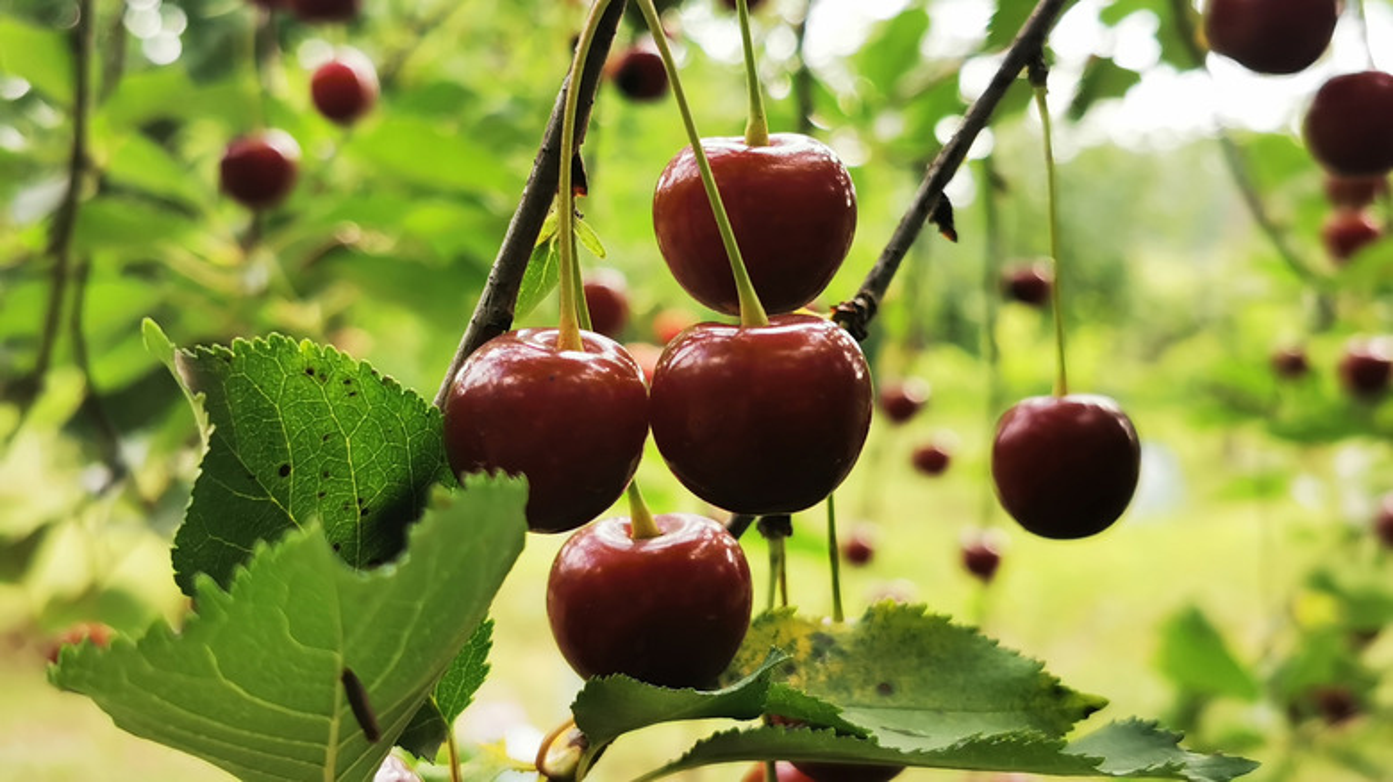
Looking at this photo, what's the depth of the ripe red cherry at (761, 411) in cm? Reply in plain English.

Relative to the camera, the ripe red cherry at (761, 411) sits at a depth of 16.5 centimeters.

What distance separates the dark red cherry at (550, 422) from the camera in cm? Reply in plain English.

The camera sees the dark red cherry at (550, 422) at a depth of 16.1 centimeters.

How far does the serrated leaf at (900, 682) lie from the point of view of this shot in cm? Reply in plain English.

From where the picture was taken, the serrated leaf at (900, 682) is about 18.8 centimeters away.

What is the range offset of the surface at (1024, 434) behind the surface at (213, 370) in cm? Reply in plain English.

Seen from the camera, the surface at (1024, 434) lies further off than the surface at (213, 370) by about 6.8 centimeters.

From this vantage point, how far off is the surface at (408, 500) in cm? Reply in plain English.

The range from the camera to the surface at (408, 500) is 16.6 centimeters.

